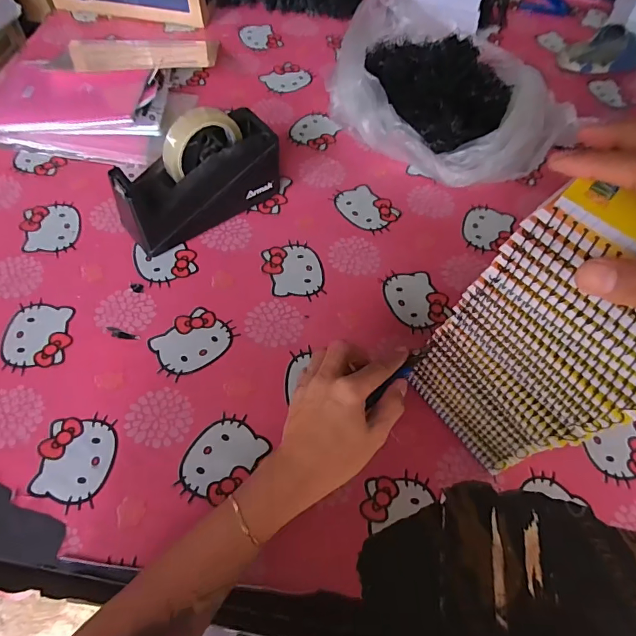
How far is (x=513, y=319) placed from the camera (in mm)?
299

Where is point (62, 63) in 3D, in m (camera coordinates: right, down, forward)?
(-0.556, -0.552, 0.946)

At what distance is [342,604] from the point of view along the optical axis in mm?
360

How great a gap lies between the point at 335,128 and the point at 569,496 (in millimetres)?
589

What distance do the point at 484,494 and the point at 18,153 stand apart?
0.761 m

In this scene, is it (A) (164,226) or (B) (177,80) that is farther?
(B) (177,80)

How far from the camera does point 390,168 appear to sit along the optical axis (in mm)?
657

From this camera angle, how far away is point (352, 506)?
0.405 m

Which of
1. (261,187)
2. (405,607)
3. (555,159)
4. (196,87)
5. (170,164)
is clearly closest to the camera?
(555,159)

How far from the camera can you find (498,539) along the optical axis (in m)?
0.400

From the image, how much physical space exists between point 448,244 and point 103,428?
18.44 inches

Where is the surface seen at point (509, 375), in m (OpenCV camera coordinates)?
(0.152, 0.046, 0.340)

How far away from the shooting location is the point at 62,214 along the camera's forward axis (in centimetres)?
57.2

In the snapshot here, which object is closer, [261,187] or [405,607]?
[405,607]

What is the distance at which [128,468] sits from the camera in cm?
40.7

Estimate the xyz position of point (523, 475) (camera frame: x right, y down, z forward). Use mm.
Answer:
(208, 160, 432)

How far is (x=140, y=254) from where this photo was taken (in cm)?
54.0

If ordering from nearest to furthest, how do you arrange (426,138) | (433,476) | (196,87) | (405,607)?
1. (405,607)
2. (433,476)
3. (426,138)
4. (196,87)

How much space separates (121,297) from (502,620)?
51.0cm

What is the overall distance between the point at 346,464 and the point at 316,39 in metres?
0.799

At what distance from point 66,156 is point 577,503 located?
2.561 feet

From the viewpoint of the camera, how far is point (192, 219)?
1.764 ft

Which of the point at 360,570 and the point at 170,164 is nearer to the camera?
the point at 360,570
